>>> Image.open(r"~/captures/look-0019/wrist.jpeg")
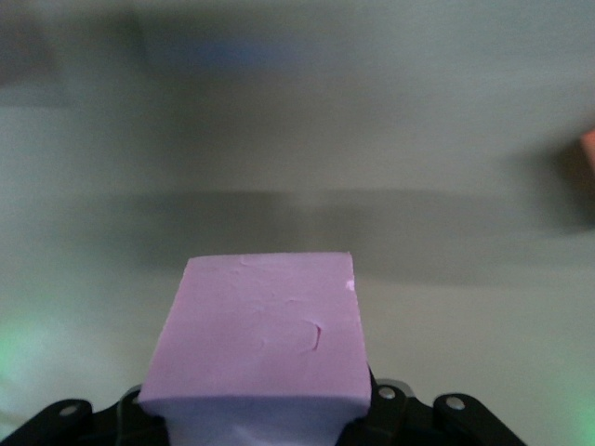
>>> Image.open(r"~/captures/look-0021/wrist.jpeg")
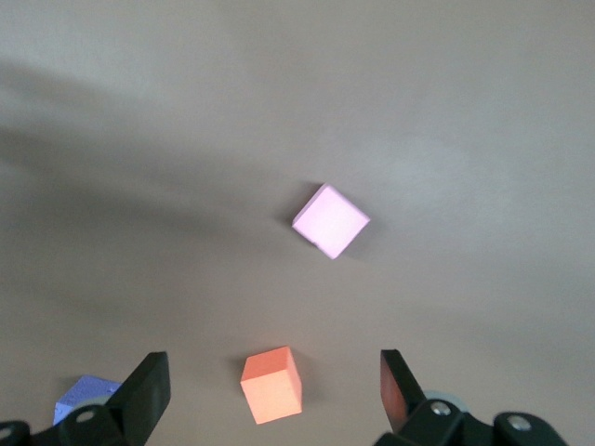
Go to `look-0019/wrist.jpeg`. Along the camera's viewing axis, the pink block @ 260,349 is 4.1 inches out.
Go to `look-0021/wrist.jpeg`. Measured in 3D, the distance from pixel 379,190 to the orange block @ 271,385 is 10.8 inches.
